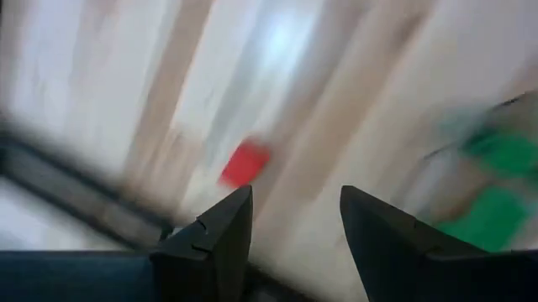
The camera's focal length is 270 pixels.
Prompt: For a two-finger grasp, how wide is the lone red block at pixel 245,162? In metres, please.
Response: 0.034 metres

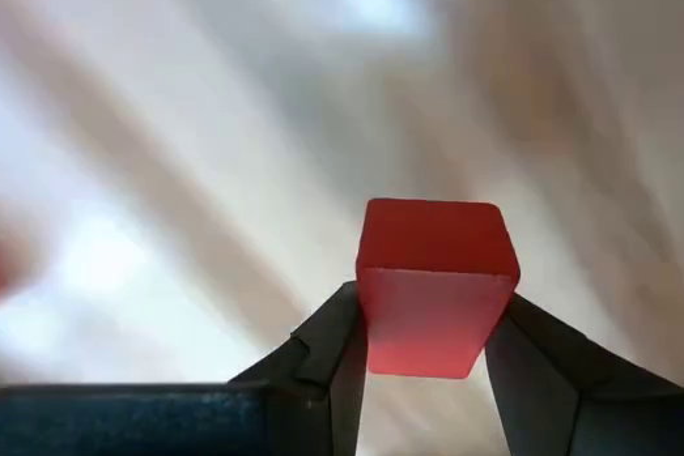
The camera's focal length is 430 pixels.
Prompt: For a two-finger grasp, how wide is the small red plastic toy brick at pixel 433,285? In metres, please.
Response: 0.029 metres

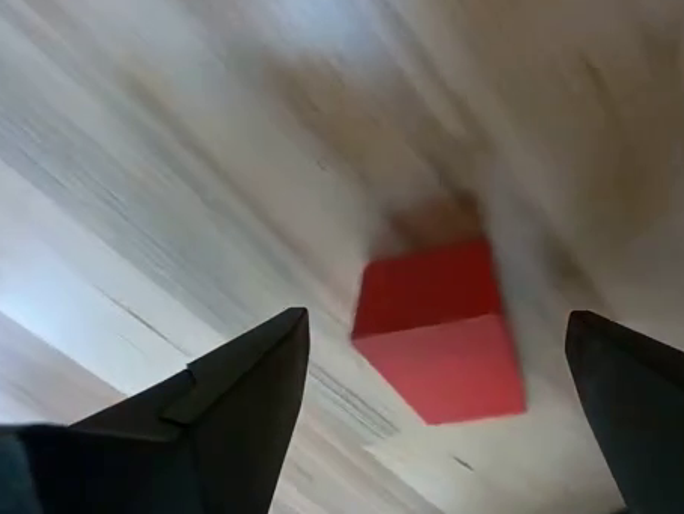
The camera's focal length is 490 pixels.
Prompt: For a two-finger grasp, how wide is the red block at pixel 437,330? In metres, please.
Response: 0.032 metres

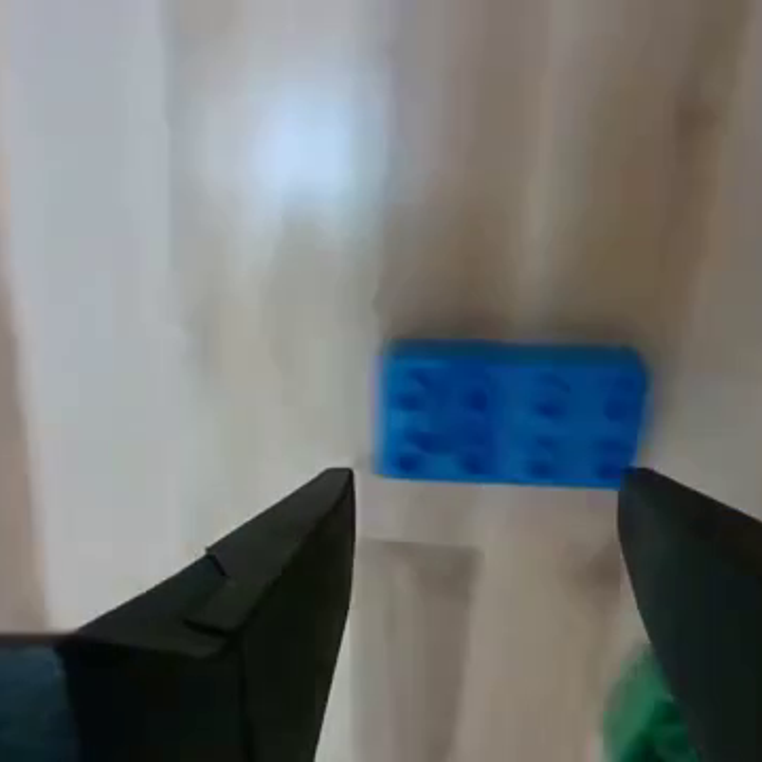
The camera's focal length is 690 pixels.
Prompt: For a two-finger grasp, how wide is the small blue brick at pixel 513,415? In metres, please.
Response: 0.035 metres

